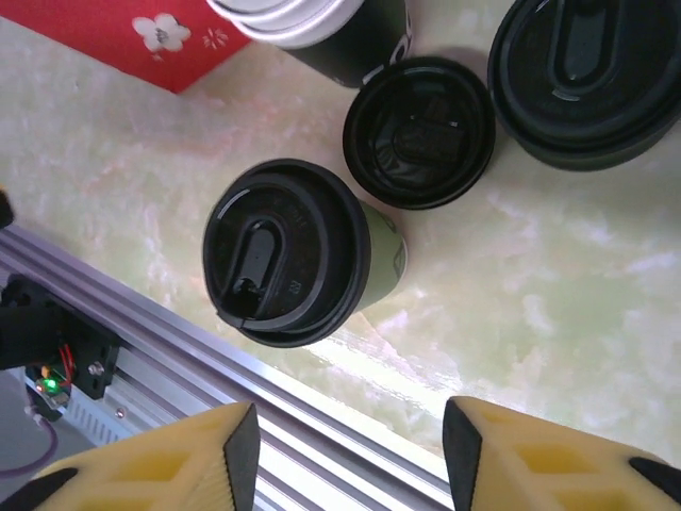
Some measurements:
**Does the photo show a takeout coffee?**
Yes

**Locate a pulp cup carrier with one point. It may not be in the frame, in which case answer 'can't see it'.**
can't see it

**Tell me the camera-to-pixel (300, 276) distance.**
17.6 cm

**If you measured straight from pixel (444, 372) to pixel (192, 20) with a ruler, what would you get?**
30.8 cm

